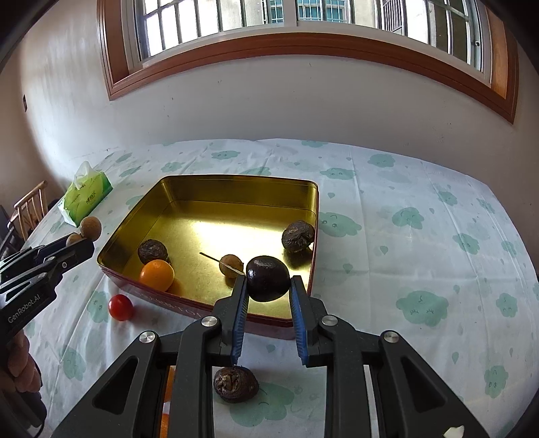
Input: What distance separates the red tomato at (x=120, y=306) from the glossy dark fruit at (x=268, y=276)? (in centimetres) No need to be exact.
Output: The distance from the red tomato at (x=120, y=306) to the glossy dark fruit at (x=268, y=276) is 18cm.
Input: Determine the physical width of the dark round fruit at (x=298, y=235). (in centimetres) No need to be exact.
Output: Width-wise, the dark round fruit at (x=298, y=235) comes in at 4cm.
